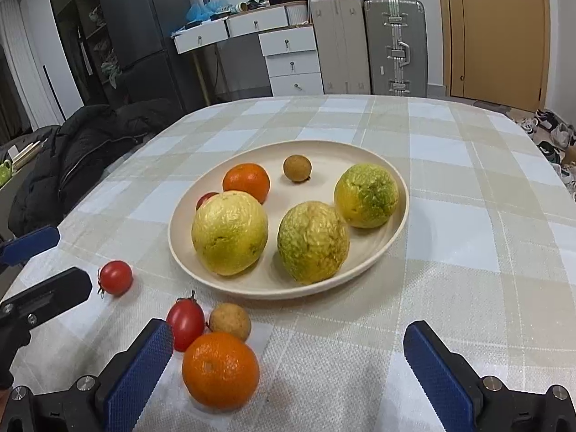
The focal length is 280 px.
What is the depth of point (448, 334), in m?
0.151
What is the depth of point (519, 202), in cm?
21.9
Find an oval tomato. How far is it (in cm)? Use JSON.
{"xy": [185, 322], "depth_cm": 16.1}
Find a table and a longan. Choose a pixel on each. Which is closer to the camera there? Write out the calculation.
Table: at (503, 250), depth ≈ 18.4 cm
Longan: at (230, 321), depth ≈ 16.0 cm
Comparison: 16.0 < 18.4
Answer: longan
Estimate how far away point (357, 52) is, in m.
1.365
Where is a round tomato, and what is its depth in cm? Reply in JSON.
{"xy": [116, 278], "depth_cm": 20.6}
